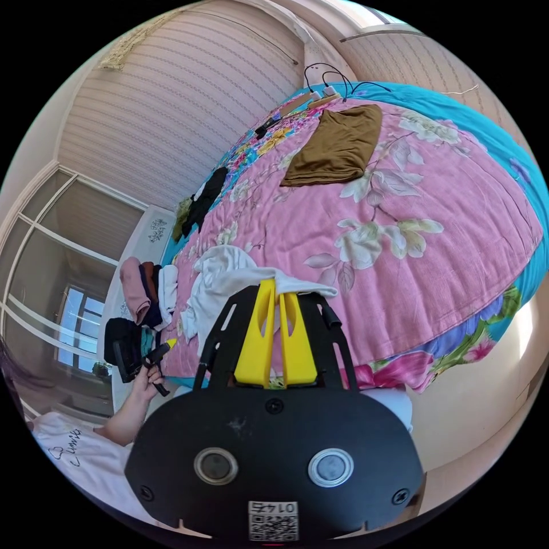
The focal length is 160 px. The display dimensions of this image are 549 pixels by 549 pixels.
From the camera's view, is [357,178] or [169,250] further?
[169,250]

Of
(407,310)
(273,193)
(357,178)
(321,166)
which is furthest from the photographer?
(273,193)

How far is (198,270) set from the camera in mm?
572

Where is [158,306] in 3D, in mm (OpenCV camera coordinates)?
(-551, 123, 634)

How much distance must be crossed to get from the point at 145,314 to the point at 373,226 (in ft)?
2.932

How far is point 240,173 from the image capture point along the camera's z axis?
2.182 ft

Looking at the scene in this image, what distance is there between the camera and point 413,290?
0.135 meters

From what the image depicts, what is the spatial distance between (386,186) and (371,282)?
0.153 meters

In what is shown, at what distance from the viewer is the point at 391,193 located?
17.8cm

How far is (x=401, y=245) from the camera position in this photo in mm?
157

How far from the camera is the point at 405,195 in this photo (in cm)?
16.2

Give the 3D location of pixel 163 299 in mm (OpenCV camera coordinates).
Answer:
(-535, 92, 657)

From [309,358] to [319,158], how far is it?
1.259 ft

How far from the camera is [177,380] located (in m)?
0.543

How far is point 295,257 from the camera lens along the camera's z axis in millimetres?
265

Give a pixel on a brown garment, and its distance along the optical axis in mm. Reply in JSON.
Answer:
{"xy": [334, 146], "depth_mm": 278}

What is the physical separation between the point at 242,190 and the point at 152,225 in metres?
1.546

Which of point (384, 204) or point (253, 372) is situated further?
point (384, 204)
